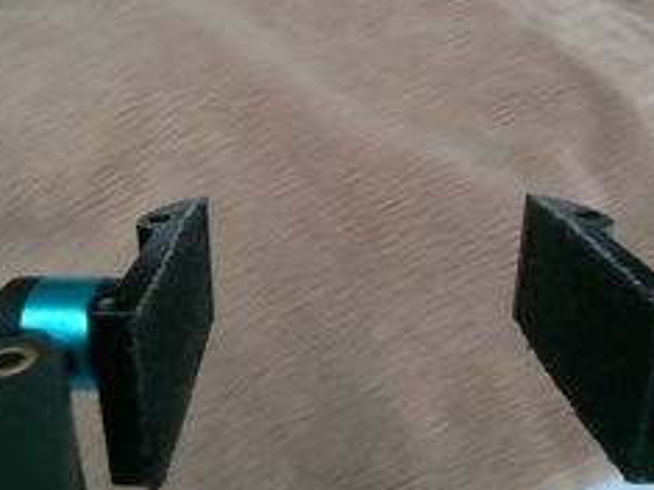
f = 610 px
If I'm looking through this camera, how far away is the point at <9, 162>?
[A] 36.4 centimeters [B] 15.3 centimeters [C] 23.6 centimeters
[C] 23.6 centimeters

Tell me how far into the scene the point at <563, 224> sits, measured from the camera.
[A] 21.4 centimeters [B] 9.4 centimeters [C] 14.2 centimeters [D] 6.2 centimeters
[B] 9.4 centimeters

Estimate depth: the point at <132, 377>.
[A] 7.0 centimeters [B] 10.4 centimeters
[A] 7.0 centimeters

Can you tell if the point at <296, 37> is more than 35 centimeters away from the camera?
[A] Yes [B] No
[B] No

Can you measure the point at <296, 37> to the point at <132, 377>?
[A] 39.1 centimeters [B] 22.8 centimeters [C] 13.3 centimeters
[B] 22.8 centimeters

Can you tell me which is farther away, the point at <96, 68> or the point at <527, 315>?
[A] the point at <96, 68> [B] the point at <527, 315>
[A] the point at <96, 68>

